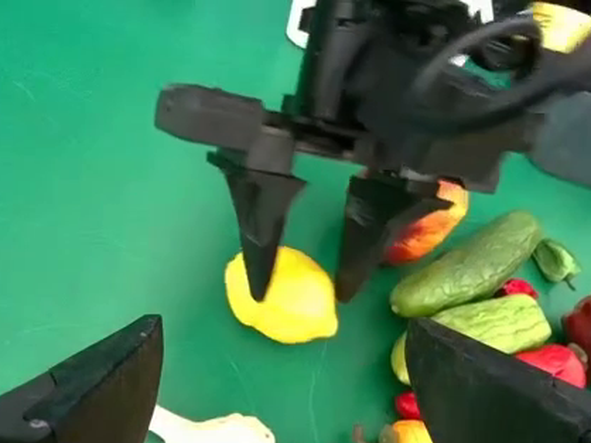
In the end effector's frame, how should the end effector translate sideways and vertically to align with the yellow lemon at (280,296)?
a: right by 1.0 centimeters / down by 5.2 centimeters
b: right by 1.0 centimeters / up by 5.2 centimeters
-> a
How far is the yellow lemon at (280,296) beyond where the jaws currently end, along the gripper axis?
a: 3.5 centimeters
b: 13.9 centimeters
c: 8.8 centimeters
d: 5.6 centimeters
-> b
